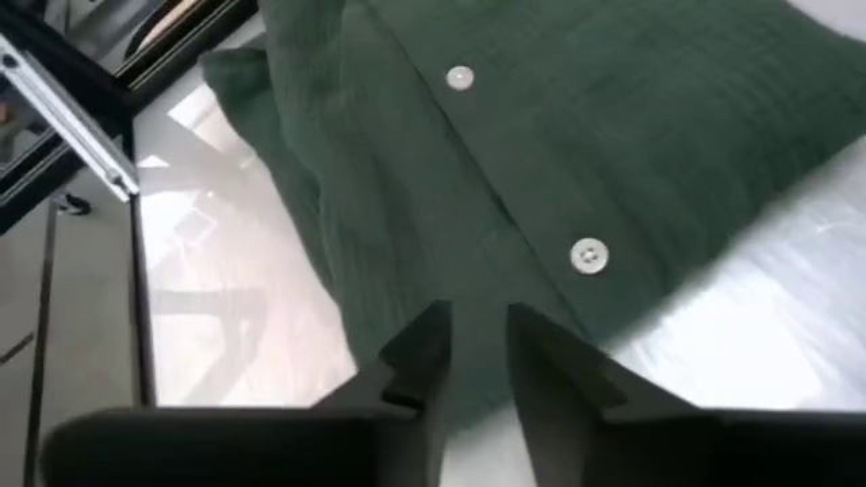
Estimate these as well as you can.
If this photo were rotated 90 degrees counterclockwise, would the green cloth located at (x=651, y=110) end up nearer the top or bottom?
top

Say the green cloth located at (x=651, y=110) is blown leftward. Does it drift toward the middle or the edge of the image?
the middle

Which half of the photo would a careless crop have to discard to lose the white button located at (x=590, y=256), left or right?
right

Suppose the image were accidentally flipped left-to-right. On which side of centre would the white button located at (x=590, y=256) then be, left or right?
left

